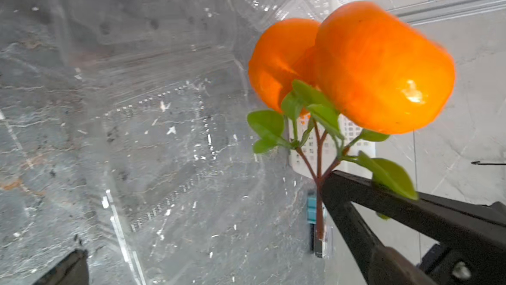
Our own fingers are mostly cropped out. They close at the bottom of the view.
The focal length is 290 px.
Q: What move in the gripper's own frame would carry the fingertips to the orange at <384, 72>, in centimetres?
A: right: 6 centimeters, then up: 5 centimeters, then forward: 5 centimeters
